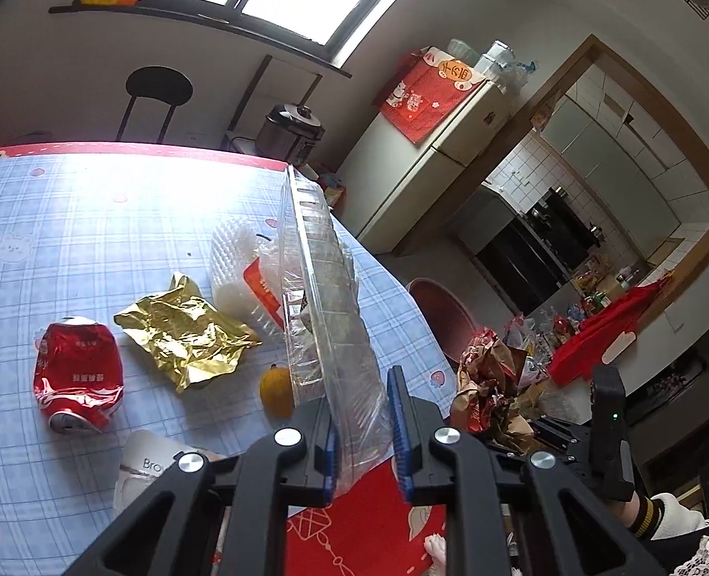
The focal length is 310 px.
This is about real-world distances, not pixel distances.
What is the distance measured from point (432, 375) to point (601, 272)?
3535 millimetres

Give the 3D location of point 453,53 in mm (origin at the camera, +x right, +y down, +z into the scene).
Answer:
(549, -1355, 1363)

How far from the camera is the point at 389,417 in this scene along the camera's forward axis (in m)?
0.100

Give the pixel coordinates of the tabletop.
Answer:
(84, 219)

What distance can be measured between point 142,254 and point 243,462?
0.371m

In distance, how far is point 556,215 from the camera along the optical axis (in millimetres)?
3020

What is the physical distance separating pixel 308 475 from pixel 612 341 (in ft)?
7.146

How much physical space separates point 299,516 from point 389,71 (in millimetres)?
2057

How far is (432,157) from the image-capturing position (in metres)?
1.554

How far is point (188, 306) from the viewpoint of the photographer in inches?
12.67

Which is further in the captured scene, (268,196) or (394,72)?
(394,72)

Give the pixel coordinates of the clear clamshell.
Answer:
(324, 300)

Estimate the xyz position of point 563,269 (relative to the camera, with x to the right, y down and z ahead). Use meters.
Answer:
(2.190, -0.221, 2.781)

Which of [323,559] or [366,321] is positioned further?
[366,321]

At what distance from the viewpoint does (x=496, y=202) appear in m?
3.094

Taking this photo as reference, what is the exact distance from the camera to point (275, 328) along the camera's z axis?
0.355 meters

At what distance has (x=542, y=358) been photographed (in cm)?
213.8

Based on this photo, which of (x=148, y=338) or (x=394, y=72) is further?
(x=394, y=72)

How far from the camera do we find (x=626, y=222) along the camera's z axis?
2415mm
